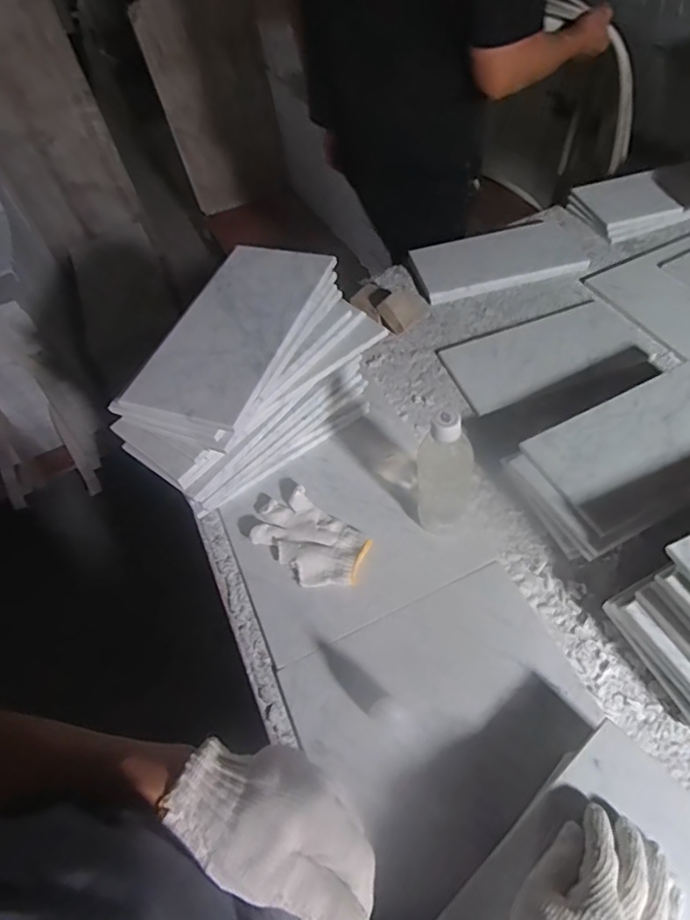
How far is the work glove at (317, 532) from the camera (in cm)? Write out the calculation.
Edge pixels: (260, 507), (354, 581)
Physical size ≈ 15.8 cm
Size in pixels = sqrt((354 - 260)^2 + (581 - 507)^2) = 120 px
Focal length ≈ 520 px
Depth = focal length * physical size / size in pixels = 520 * 15.8 / 120 = 68.5 cm
